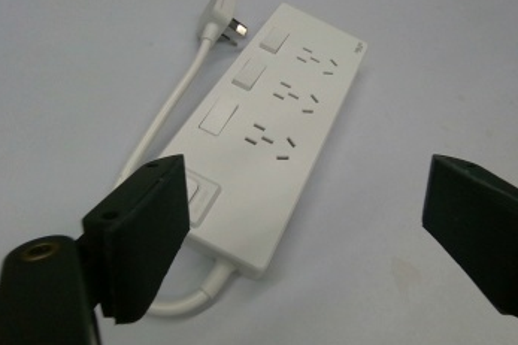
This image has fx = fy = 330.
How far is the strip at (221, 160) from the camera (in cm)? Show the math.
Real size: about 8.6 cm
Endpoints: (172, 138), (299, 196)
Size in pixels = sqrt((299 - 172)^2 + (196 - 138)^2) = 140 px
Depth = focal length * real size / size in pixels = 330 * 8.6 / 140 = 20.3 cm
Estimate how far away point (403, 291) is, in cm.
20.9
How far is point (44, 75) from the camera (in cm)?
22.6
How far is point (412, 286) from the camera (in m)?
0.212
